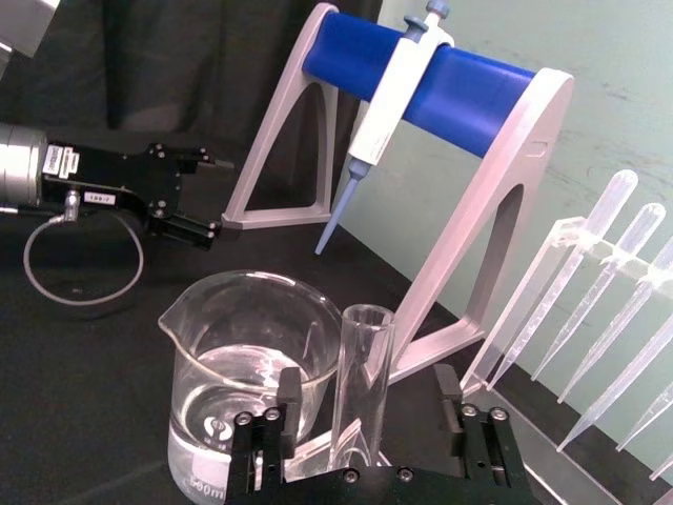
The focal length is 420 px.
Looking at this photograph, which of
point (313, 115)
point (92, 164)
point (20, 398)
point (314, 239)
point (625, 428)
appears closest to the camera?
point (20, 398)

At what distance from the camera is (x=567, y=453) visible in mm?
368

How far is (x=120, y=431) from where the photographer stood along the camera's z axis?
28.0cm

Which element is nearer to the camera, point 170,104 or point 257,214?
point 257,214

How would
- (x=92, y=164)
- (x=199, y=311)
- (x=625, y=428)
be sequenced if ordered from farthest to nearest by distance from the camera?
(x=625, y=428) → (x=92, y=164) → (x=199, y=311)

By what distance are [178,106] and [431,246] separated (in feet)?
1.843

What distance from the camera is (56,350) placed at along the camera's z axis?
0.318 m

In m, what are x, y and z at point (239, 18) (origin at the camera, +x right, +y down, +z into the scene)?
(-0.169, -0.411, 0.719)

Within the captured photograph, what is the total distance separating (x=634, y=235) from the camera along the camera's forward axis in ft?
0.875

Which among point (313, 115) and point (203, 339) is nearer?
point (203, 339)

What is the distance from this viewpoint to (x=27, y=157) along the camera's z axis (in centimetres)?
28.8

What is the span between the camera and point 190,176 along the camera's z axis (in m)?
0.633

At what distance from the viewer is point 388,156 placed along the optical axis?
90.5cm

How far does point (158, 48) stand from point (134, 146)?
0.557ft

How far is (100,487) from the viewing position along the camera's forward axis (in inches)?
9.81

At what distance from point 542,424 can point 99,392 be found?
0.381 metres

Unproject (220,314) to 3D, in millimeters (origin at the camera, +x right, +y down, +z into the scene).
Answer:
(-72, 38, 258)

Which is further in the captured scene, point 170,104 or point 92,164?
point 170,104

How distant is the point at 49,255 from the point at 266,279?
0.273m

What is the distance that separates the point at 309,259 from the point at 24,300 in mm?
299

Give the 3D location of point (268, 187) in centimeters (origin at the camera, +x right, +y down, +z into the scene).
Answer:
(-10.9, -10.7, 67.4)

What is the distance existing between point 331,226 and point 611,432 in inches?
24.34

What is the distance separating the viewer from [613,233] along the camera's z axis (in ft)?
2.012
